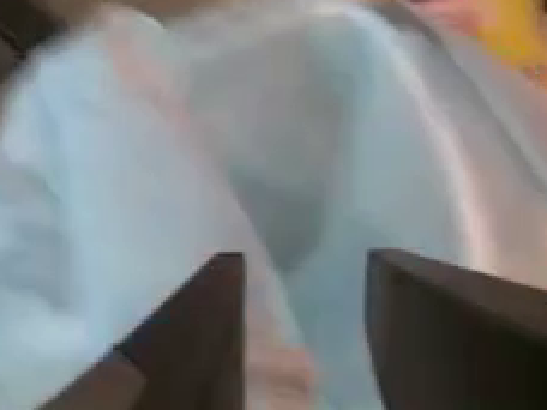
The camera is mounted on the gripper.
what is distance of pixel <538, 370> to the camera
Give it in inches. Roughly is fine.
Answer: Approximately 3 inches.
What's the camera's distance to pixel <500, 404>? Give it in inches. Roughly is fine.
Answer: Around 3 inches.
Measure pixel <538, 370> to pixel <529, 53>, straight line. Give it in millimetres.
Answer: Roughly 616 millimetres.
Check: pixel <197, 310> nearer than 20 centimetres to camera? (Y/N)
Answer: Y
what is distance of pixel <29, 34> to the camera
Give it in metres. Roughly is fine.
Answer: Approximately 0.63 metres.
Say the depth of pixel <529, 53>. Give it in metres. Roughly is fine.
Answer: 0.64 metres, roughly.
